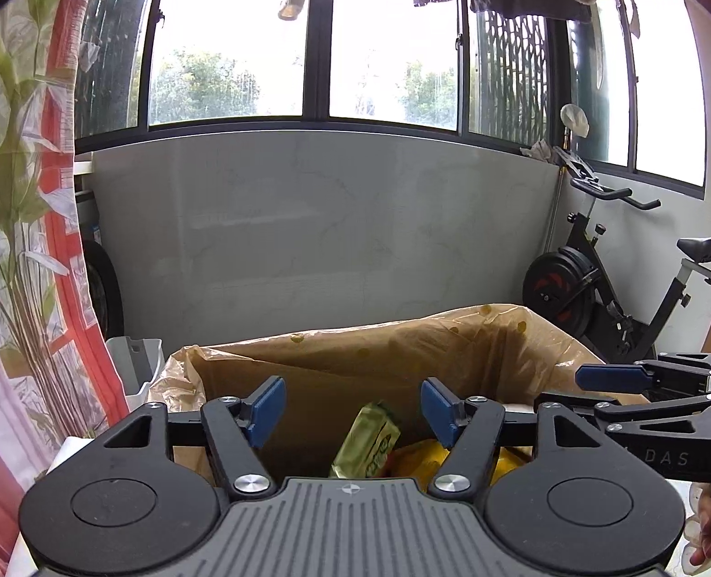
Prompt: How far back from the lens is the spot at column 155, row 499? Reply in plain English.
Response: That's 0.05 m.

Prompt: camera to the spot at column 143, row 112 distance pls
Reply in plain English.
Response: The camera is 1.04 m from the spot at column 143, row 112.

Prompt: Work out how far the spot at column 608, row 89 is from the spot at column 362, row 226. Reply in plain English.
Response: It's about 1.67 m.

Prompt: Between the spot at column 125, row 273 and the spot at column 494, row 142, what's closest to the camera? Reply in plain English.
Response: That's the spot at column 125, row 273.

Prompt: Can you estimate how far the spot at column 155, row 499 is from the spot at column 292, row 97? Reply in plain English.
Response: 1.49 m

